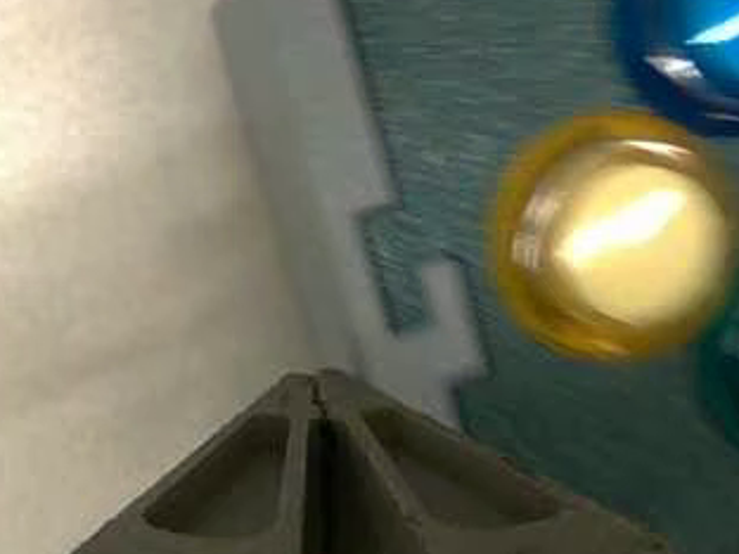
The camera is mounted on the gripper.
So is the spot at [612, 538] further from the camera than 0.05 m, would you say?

yes

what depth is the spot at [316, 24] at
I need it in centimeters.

The camera is 13 cm from the spot at [316, 24].

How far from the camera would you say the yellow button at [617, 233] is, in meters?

0.14 m, roughly.

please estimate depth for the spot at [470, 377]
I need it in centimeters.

14 cm or so.

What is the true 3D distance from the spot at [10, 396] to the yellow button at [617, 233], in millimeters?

About 130 mm, straight-line.

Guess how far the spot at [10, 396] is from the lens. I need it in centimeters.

The depth is 21 cm.

